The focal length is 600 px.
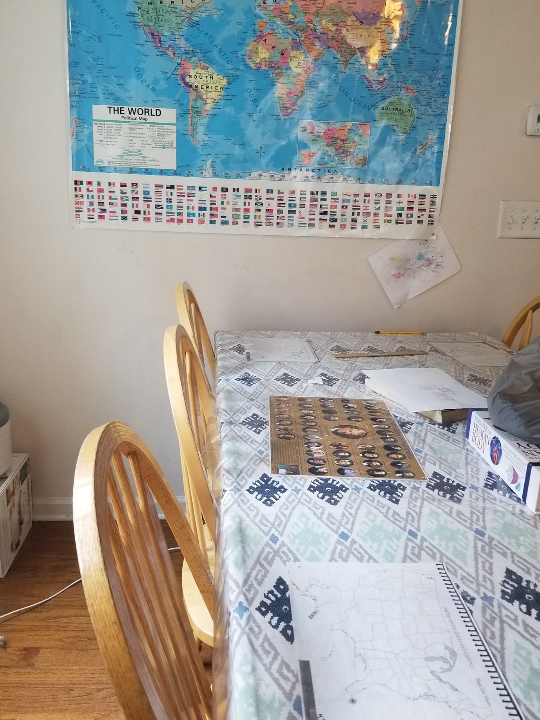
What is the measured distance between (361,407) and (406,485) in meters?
0.35

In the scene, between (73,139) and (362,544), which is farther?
(73,139)

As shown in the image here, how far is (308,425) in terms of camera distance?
1.18 meters

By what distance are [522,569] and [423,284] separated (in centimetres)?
144

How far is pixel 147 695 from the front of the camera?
47cm

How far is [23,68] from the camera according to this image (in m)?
1.80

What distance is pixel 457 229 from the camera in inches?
80.4

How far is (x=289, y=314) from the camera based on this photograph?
6.79 ft

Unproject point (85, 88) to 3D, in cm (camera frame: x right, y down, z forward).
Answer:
(-56, -83, 182)

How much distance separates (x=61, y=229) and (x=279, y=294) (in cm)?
74

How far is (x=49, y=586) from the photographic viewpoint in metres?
1.79

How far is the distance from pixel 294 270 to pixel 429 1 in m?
0.92

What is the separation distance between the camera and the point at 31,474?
2.13 m

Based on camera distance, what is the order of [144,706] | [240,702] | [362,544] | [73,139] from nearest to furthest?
[144,706]
[240,702]
[362,544]
[73,139]

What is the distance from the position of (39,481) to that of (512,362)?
66.7 inches

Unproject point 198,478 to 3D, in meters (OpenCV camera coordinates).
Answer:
(-0.13, 0.21, 1.07)

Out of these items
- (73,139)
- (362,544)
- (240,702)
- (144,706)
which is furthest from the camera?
(73,139)

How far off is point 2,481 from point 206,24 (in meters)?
1.52

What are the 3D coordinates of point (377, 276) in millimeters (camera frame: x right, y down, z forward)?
(369, -287, 2053)

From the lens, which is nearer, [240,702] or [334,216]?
[240,702]

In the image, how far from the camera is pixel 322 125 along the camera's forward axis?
191 cm

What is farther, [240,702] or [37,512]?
[37,512]

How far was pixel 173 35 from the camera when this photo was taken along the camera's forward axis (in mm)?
1806
